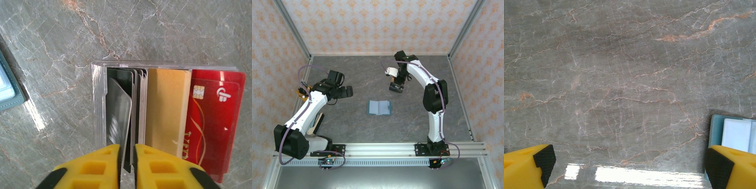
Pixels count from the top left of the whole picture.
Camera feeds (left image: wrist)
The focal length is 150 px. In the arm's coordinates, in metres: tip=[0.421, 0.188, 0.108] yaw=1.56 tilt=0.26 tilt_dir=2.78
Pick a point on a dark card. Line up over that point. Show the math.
Dark card: at (120, 118)
Spot straight below the gripper: (124, 127)
Gap right in the image: about -0.003 m
Gap up in the image: about 0.007 m
Image right, in the arm's axes = (cos(yaw), sin(yaw)) = (cos(1.56), sin(1.56)) = (0.011, 1.000)
Image up, in the arm's axes = (-sin(yaw), cos(yaw)) = (-1.000, 0.011)
Move = gap right * image right + gap up * image up = -0.003 * (0.011, 1.000) + 0.007 * (-1.000, 0.011) = (-0.007, -0.003) m
New position = tip + move = (0.421, 0.188) + (-0.007, -0.003) = (0.414, 0.185) m
Distance to move = sqrt((-0.007)^2 + (-0.003)^2) = 0.008 m
Lined up already (within 0.02 m)? 0.008 < 0.02, so yes
